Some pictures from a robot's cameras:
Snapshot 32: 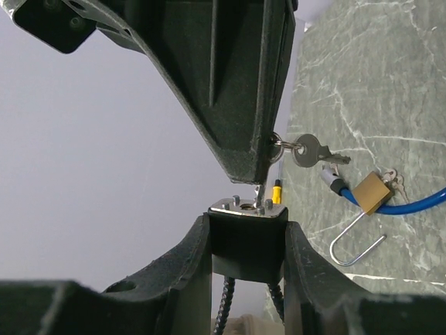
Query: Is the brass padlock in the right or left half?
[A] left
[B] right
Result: B
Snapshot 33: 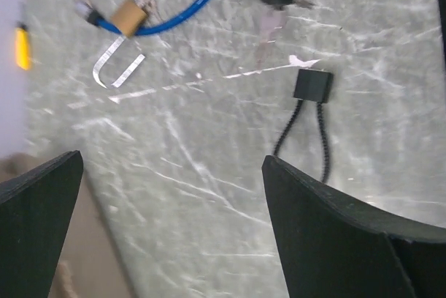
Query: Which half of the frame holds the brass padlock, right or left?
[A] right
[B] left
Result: B
